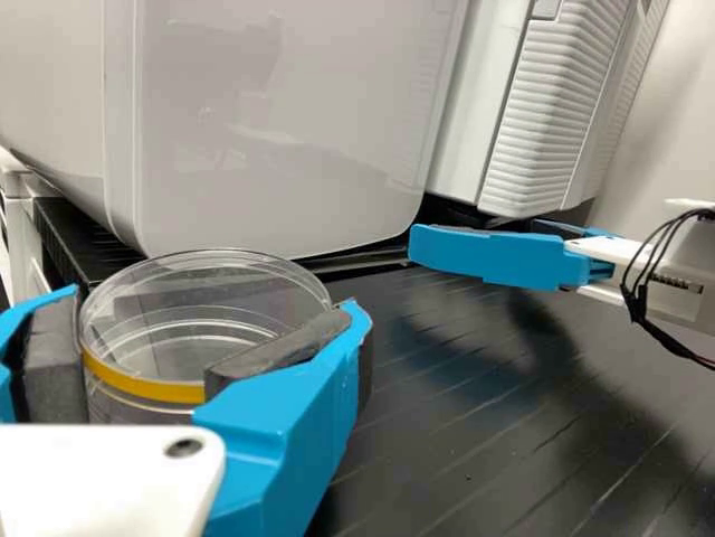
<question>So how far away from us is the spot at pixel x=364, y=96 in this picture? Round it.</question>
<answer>about 35 cm</answer>
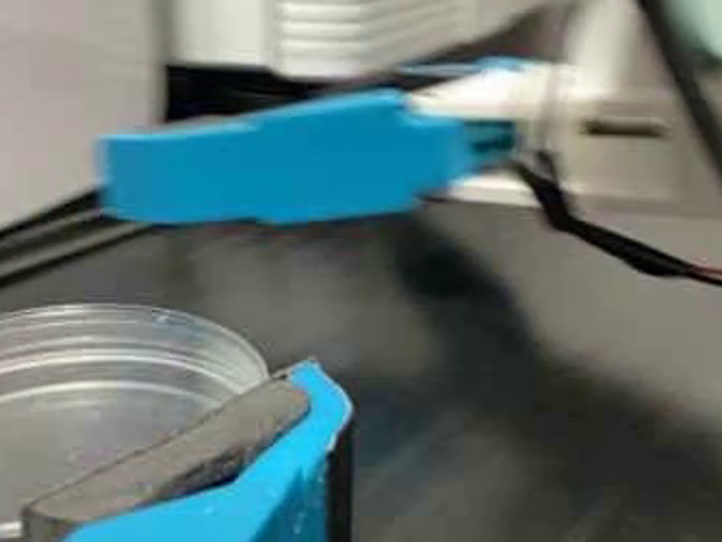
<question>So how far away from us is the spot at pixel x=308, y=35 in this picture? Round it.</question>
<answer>about 42 cm</answer>
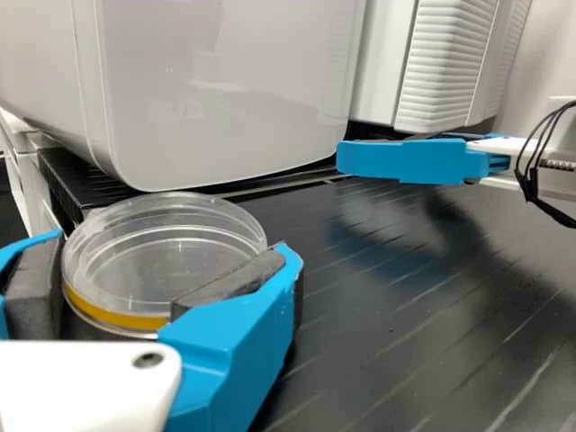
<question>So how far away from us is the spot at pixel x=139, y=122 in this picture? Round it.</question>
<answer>about 27 cm</answer>
